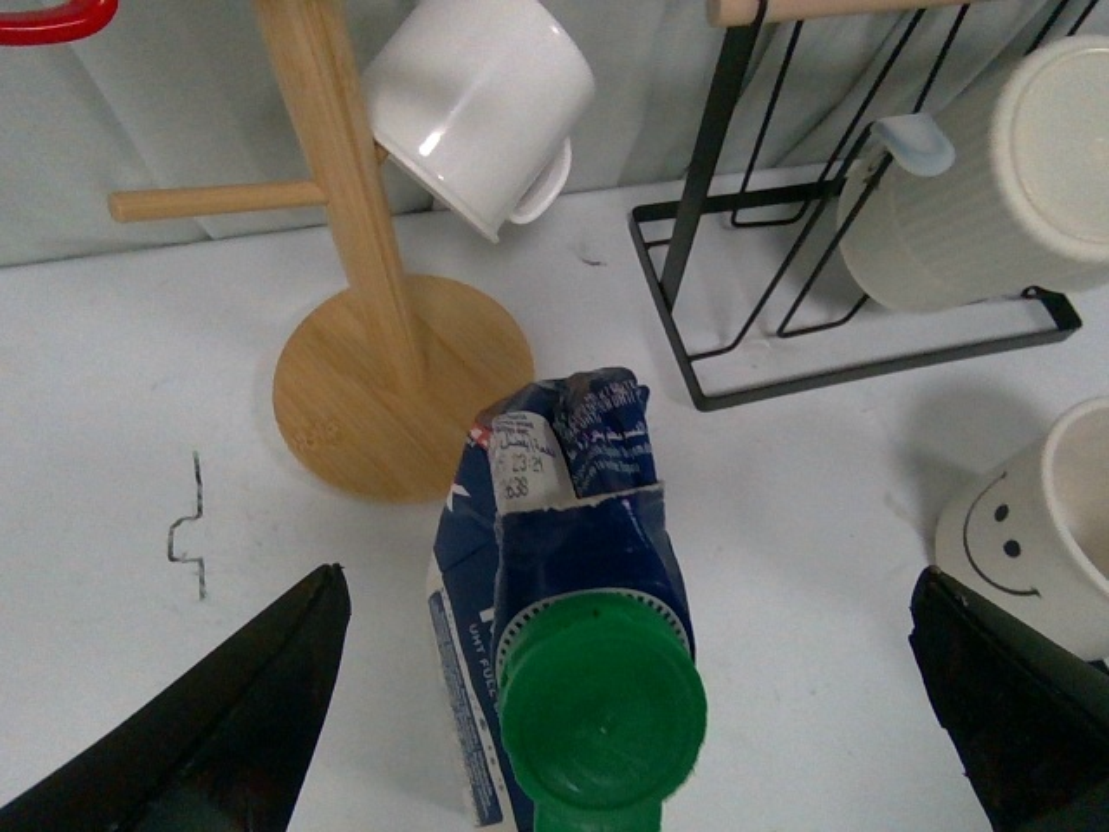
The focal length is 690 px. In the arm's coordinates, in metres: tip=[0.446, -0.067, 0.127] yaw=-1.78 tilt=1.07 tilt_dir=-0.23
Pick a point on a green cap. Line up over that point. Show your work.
Green cap: at (602, 694)
Going straight down, the gripper lands at: (614, 573)
Offset right in the picture: about -0.002 m
Offset up in the picture: about -0.016 m
Picture right, in the arm's axes = (cos(yaw), sin(yaw)) = (cos(-1.78), sin(-1.78)) = (-0.208, -0.978)
Picture up, in the arm's axes = (-sin(yaw), cos(yaw)) = (0.978, -0.208)
Move = offset right * picture right + offset up * picture up = -0.002 * (-0.208, -0.978) + (-0.016) * (0.978, -0.208) = (-0.015, 0.005) m
New position = tip + move = (0.446, -0.067) + (-0.015, 0.005) = (0.431, -0.062) m
Distance to move = sqrt((-0.015)^2 + 0.005^2) = 0.016 m
Lined up before the move (within 0.02 m)? 0.016 < 0.02, so yes
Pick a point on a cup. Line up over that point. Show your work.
Cup: at (479, 87)
Going straight down, the gripper lands at: (614, 573)
Offset right in the picture: about -0.033 m
Offset up in the picture: about 0.173 m
Picture right, in the arm's axes = (cos(yaw), sin(yaw)) = (cos(-1.78), sin(-1.78)) = (-0.208, -0.978)
Picture up, in the arm's axes = (-sin(yaw), cos(yaw)) = (0.978, -0.208)
Move = offset right * picture right + offset up * picture up = -0.033 * (-0.208, -0.978) + 0.173 * (0.978, -0.208) = (0.176, -0.004) m
New position = tip + move = (0.446, -0.067) + (0.176, -0.004) = (0.622, -0.071) m
Distance to move = sqrt(0.176^2 + (-0.004)^2) = 0.176 m
Lined up before the move (within 0.02 m)? 0.176 >= 0.02, so no
